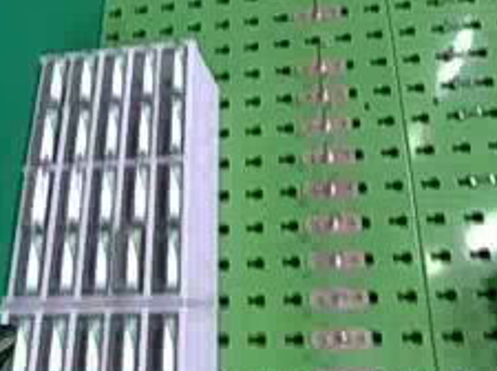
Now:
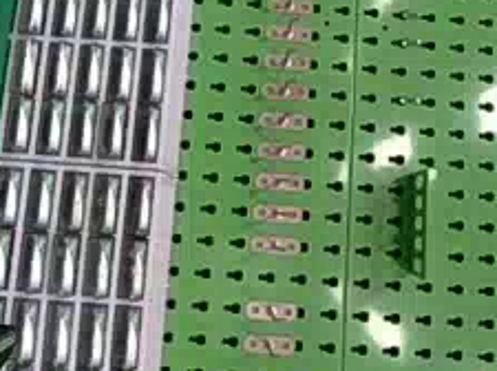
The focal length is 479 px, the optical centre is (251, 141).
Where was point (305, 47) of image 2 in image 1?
[347, 137]
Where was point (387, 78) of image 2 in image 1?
[449, 157]
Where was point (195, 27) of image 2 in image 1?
[223, 133]
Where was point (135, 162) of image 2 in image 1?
[155, 295]
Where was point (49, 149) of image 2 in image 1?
[62, 289]
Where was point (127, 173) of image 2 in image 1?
[146, 310]
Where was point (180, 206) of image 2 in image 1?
[224, 340]
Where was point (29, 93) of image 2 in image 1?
[41, 228]
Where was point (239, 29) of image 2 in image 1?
[271, 129]
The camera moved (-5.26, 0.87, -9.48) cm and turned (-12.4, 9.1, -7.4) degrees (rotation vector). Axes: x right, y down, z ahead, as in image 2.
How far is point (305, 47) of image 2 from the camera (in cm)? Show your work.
In image 1: (347, 137)
Lens distortion: small
Without the rotation = (347, 137) rotated by (12.4, -9.1, 7.4) degrees = (277, 40)
Shift in x = 277 - 305 = -28 px
Pixels from centre = 277 - 251 = 26 px
Depth = (focal length · move right - pixels from centre · move ahead) / shift = (479 · (-5.26) - 26 · (-9.48)) / (-28) = (-2519.54 - (-246.48)) / (-28) = -2273.06 / (-28) = 81.2 cm
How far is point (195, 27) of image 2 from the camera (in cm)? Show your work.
In image 1: (223, 133)
Lens distortion: small
Without the rotation = (223, 133) rotated by (12.4, -9.1, 7.4) degrees = (152, 17)
Shift in x = 152 - 195 = -43 px
Pixels from centre = 152 - 251 = -99 px
Depth = (focal length · move right - pixels from centre · move ahead) / shift = (479 · (-5.26) - (-99) · (-9.48)) / (-43) = (-2519.54 - 938.52) / (-43) = -3458.06 / (-43) = 80.4 cm
